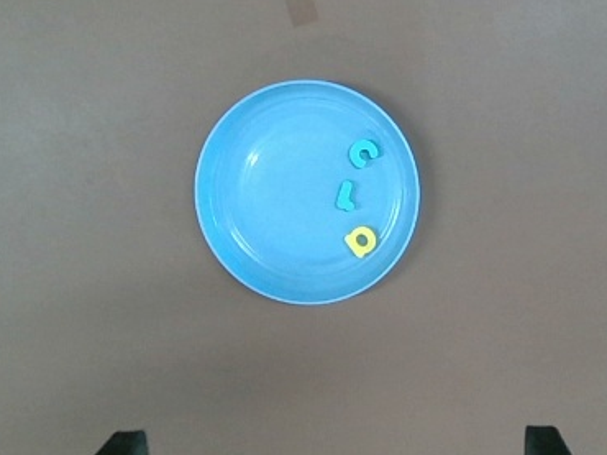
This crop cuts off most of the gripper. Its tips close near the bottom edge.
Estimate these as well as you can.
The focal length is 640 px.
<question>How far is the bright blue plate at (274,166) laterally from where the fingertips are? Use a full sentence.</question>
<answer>In the left-right direction, the bright blue plate at (274,166) is displaced from the claw by 85 millimetres to the left.</answer>
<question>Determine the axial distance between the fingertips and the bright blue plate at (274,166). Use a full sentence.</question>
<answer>Along where the gripper points, the separation between its tips and the bright blue plate at (274,166) is 412 millimetres.</answer>
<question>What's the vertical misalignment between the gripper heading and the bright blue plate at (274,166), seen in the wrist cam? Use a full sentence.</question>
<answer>Relative to where the jaws point in the wrist view, the bright blue plate at (274,166) is 58 millimetres up.</answer>
